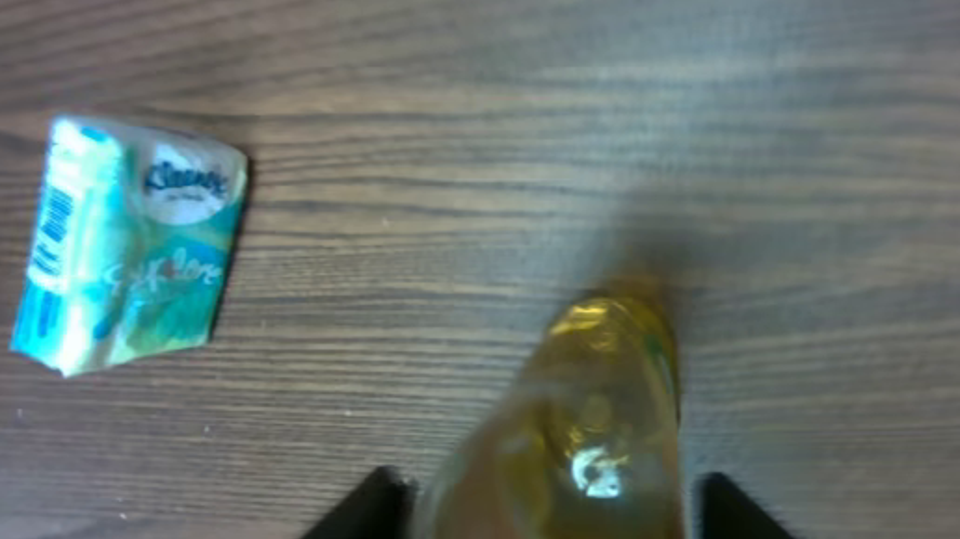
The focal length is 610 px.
Along the line the hand is pointing, how far ahead of the fingertips does the small teal packet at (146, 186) lie, in mm? Just the number.
98
side-to-side offset of the small teal packet from fingertips
Use mm.
left: 124
In the camera on the hand, the small teal packet is how much up or down from the gripper center line, in mm?
up: 23
